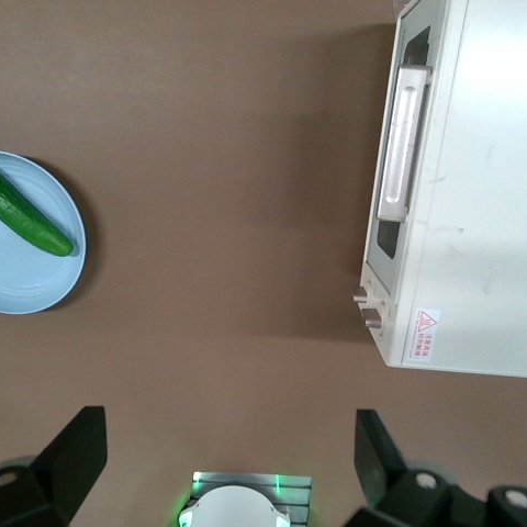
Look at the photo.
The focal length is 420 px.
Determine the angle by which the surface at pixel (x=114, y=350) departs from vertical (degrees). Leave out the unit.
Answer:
90
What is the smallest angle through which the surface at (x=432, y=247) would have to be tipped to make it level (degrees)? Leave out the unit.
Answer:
2
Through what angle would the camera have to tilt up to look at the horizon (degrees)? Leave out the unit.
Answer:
73
